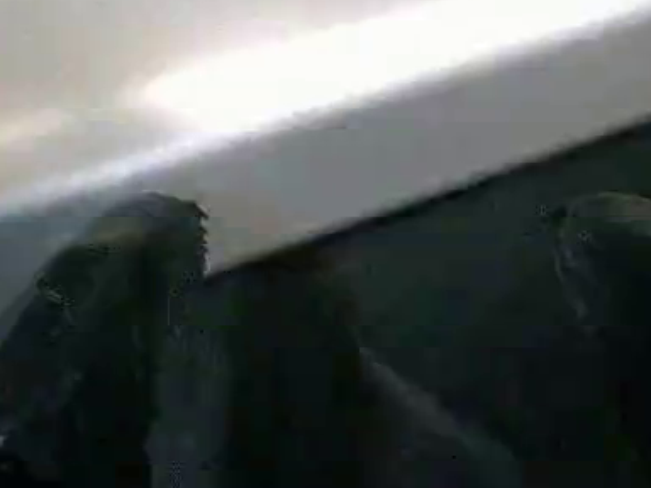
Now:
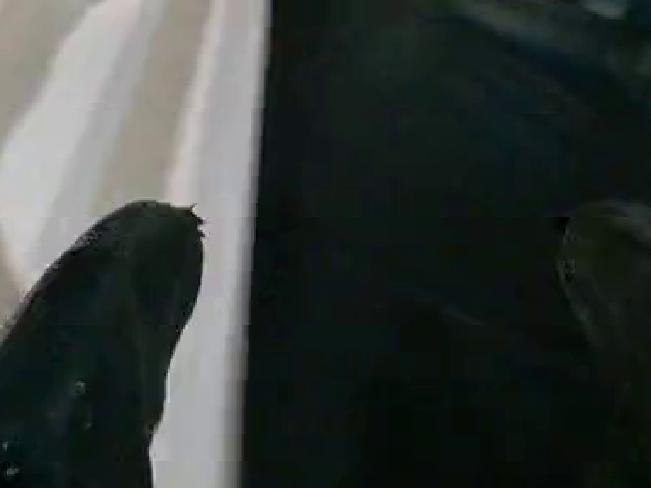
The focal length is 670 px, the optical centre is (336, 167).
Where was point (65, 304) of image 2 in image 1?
on the gripper
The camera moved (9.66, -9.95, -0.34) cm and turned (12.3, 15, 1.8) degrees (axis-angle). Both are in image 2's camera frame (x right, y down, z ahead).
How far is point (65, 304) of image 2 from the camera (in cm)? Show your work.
Same point in image 1: it moves with the camera, so can't triangulate
Estimated depth ≈ 6.6 cm
